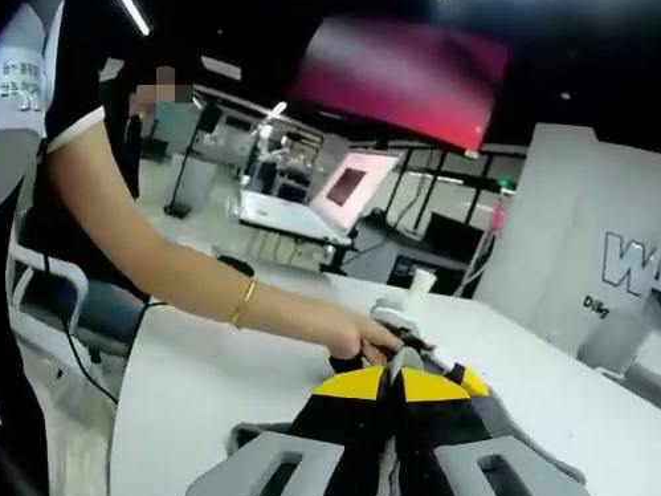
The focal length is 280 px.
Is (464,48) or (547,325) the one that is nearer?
(464,48)

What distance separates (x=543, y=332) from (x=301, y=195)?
446.9cm

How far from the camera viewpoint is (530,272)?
7.082 feet

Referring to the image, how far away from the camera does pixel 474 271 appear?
2.62 metres

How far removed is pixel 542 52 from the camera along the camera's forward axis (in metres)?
1.40

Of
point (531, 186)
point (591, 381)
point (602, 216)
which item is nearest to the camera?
point (591, 381)

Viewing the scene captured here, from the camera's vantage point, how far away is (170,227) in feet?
9.61

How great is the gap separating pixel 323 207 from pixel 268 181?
453.1cm

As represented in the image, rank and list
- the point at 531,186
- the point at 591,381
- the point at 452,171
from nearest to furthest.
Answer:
the point at 591,381 < the point at 531,186 < the point at 452,171

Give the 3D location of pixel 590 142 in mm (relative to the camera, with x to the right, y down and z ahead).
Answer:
(2458, -1042, 1704)

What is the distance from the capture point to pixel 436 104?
584mm

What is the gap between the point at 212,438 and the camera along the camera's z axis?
19.7 cm

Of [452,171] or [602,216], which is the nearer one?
[602,216]

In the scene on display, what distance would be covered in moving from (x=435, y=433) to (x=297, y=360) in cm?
33.2

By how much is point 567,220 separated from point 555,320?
3.147 feet

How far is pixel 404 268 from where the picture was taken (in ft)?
7.92

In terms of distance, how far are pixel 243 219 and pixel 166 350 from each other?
0.34m

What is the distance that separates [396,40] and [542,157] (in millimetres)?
2557

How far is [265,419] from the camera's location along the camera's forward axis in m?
0.24

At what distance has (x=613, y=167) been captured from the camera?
61.58 inches

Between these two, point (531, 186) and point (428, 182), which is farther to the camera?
point (428, 182)

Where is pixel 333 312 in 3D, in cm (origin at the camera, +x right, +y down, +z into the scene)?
(0.2, 6.9, 29.7)

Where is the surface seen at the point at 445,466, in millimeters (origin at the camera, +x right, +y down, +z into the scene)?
(24, 53, 48)
